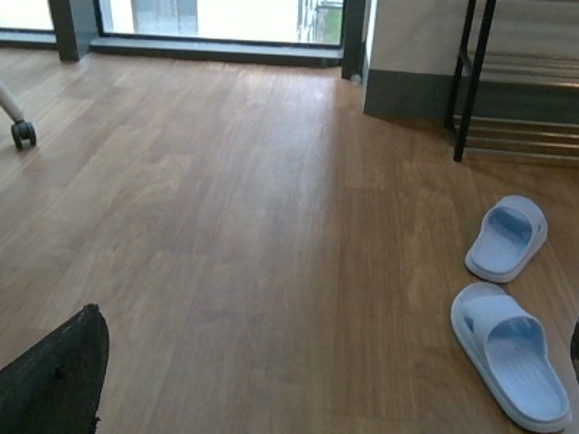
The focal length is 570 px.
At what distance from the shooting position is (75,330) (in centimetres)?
8.8

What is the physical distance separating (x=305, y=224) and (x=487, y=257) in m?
0.308

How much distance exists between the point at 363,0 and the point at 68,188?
0.875 meters

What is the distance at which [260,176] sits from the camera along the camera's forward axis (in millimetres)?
1153

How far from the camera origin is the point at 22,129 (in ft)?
4.065

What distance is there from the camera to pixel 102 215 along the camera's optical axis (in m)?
1.039

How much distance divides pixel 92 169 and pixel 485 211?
2.579 feet

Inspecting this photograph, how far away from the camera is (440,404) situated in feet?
2.294

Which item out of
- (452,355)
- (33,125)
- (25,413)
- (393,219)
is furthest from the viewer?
(33,125)

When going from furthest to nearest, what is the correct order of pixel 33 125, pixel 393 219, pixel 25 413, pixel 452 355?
pixel 33 125
pixel 393 219
pixel 452 355
pixel 25 413

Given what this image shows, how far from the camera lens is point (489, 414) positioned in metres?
0.688

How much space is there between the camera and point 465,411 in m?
0.692

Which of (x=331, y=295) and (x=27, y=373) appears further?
(x=331, y=295)

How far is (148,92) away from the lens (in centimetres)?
155.9

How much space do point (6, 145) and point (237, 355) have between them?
0.861 m

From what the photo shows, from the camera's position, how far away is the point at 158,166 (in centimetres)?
119.9

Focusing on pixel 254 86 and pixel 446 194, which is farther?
pixel 254 86

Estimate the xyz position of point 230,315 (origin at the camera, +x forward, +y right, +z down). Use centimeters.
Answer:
(81.8, -8.5, 14.1)

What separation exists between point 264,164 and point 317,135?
0.176 metres

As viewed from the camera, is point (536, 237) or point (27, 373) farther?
point (536, 237)

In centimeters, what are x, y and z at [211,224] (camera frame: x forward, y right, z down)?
(101.0, -13.8, 1.2)

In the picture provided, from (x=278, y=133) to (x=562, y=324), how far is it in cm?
74.2

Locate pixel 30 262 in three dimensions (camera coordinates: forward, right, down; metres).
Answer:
(0.922, -0.420, 0.074)
